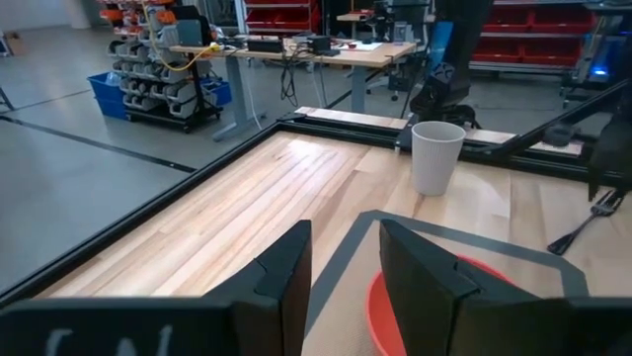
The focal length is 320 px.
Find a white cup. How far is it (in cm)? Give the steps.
Position in the image: (435, 156)
Opposite edges: (438, 122), (438, 195)
Apparent size = 195 − 122 = 73 px
Physical size ≈ 12.6 cm
Distance from the camera = focal length × physical size / apparent size = 320 × 12.6 / 73 = 55.2 cm
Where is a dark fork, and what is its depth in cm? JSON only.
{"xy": [580, 226], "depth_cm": 46.7}
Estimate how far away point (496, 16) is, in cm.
375.7
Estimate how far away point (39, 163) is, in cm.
263.9
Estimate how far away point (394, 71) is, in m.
2.077
